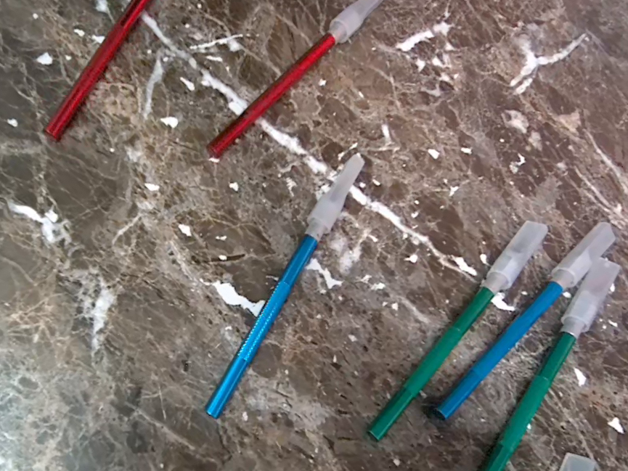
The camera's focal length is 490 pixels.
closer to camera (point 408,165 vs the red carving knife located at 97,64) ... The red carving knife located at 97,64.
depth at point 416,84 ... 0.308 m.
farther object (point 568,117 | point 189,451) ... Point 568,117.
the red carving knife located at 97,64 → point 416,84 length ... 0.177 m.
